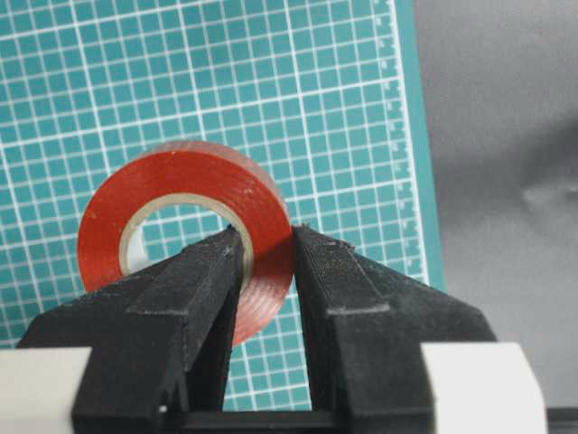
How far is point (89, 254) from where the picture was taken (centimetres)? -> 16 cm
Which is closest to the camera between point (275, 263) and point (91, 83)? -> point (275, 263)
the depth at point (548, 220) (centimetres)? -> 30 cm
